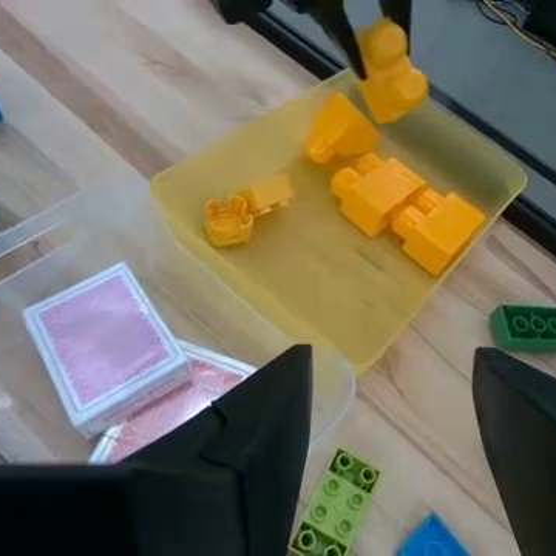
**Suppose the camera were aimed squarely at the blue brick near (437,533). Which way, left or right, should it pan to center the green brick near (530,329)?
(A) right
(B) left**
A

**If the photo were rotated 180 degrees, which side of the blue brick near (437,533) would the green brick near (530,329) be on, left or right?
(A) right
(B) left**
B

